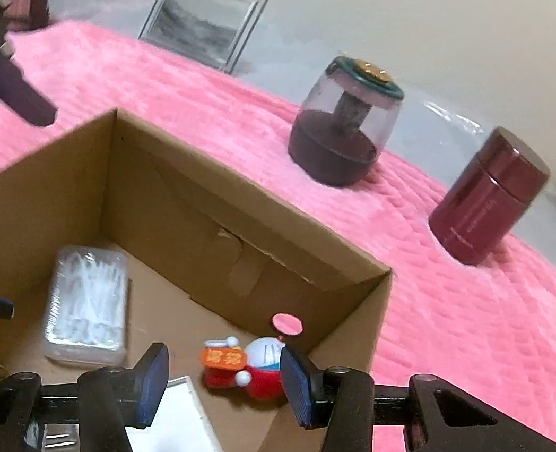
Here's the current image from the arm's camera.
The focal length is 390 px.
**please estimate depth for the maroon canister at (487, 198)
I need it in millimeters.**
505 millimetres

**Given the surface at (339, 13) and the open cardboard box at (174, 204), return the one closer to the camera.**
The open cardboard box at (174, 204)

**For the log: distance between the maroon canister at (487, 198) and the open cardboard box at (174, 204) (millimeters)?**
439 millimetres

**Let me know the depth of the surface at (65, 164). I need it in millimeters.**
223 millimetres

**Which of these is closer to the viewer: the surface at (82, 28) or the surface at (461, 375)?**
The surface at (461, 375)

